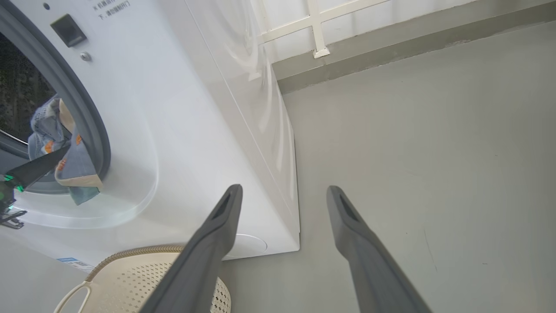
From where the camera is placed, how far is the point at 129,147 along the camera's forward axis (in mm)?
251

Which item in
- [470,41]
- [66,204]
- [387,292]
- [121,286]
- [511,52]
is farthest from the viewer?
[470,41]

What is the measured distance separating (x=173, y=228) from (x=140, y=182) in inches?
3.79

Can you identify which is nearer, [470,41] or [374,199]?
[374,199]

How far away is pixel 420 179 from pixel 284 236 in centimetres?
30.5

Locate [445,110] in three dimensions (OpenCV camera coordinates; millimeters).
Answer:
(439, -117, 541)

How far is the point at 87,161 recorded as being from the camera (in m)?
0.249

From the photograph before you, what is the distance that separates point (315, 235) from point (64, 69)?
0.434m

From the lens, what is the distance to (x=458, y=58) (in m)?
0.689

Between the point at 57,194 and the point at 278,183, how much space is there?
35.5 centimetres

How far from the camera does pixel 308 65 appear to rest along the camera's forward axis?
0.848 m

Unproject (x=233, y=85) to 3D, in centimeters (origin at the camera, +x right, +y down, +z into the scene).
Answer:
(-5.2, -8.0, 24.5)

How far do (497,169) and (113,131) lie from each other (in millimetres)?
628

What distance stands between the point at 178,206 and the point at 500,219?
19.89 inches

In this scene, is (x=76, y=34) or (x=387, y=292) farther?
(x=76, y=34)

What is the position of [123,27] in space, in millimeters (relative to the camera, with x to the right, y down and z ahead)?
(-117, -96, 153)

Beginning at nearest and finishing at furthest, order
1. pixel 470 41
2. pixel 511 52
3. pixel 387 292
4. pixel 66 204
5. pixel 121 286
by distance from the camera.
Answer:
pixel 387 292, pixel 66 204, pixel 121 286, pixel 511 52, pixel 470 41

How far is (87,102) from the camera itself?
0.215 metres

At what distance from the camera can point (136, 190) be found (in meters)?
0.303

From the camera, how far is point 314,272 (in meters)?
0.371

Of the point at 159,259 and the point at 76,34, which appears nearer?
the point at 76,34

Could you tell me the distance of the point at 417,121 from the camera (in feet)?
1.801

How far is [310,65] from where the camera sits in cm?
84.9
